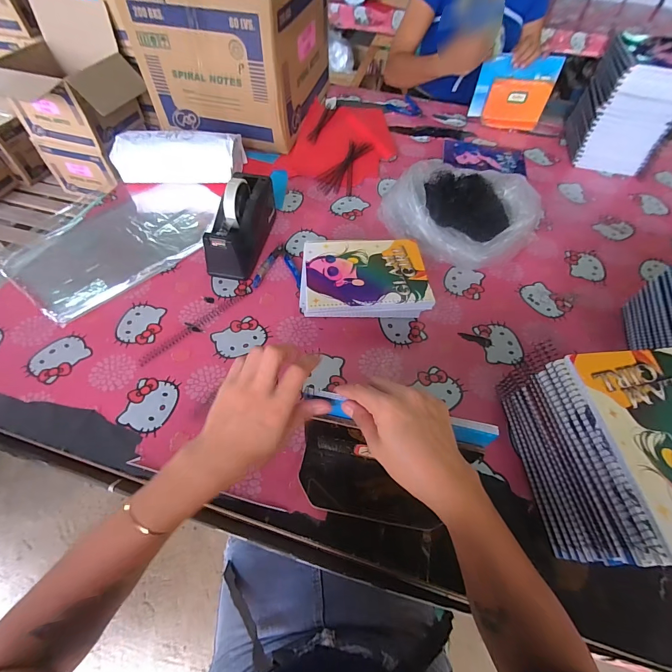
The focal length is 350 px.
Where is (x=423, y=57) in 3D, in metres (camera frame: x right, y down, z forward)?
(0.263, -0.836, 1.057)

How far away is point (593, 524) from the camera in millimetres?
365

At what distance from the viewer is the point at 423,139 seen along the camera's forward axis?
3.214 feet

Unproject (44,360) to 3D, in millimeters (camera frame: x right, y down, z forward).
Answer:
(-453, 39, 548)

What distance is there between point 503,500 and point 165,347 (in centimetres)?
54.2

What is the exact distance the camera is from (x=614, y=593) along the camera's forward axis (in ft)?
1.34

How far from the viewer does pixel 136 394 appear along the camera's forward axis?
0.52 m

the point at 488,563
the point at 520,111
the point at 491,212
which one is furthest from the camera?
the point at 520,111

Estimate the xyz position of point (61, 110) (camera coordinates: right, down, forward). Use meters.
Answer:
(-1.269, -1.041, 1.631)

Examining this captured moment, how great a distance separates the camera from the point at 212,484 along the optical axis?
0.31m

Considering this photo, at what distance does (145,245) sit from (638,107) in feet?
3.68

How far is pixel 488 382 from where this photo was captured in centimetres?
54.6

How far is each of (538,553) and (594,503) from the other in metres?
0.12

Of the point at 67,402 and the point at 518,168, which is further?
the point at 518,168

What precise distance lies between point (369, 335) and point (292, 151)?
59.5 centimetres

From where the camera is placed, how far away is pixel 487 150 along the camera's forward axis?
95.2 centimetres

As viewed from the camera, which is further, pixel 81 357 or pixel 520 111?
pixel 520 111

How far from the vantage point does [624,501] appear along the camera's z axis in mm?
324

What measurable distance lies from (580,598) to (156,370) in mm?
629

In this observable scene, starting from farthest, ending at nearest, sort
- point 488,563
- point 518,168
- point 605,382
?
point 518,168 > point 605,382 > point 488,563

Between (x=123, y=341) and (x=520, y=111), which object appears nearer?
(x=123, y=341)

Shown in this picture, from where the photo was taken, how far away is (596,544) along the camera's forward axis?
1.196ft

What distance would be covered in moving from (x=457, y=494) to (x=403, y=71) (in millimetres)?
1258
